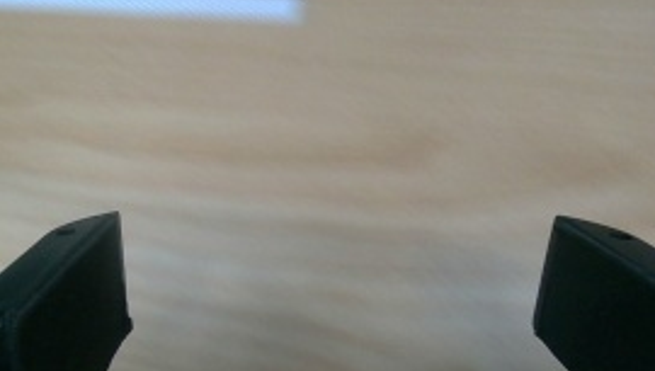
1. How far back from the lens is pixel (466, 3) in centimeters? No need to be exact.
19
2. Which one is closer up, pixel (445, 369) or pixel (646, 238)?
pixel (445, 369)
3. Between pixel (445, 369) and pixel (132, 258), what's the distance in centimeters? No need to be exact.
8
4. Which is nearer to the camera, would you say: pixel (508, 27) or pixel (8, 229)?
pixel (8, 229)
